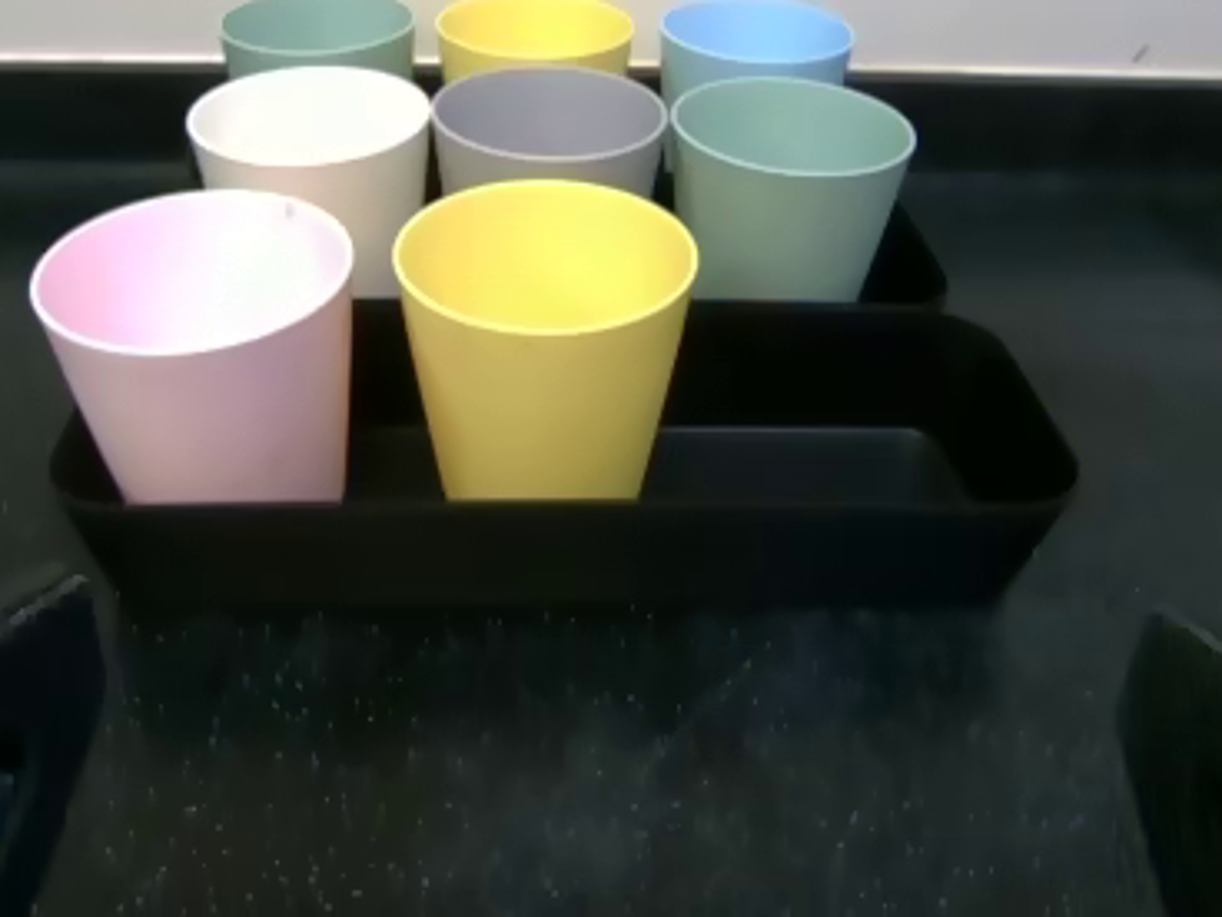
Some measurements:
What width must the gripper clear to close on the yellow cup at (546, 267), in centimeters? about 6.7 cm
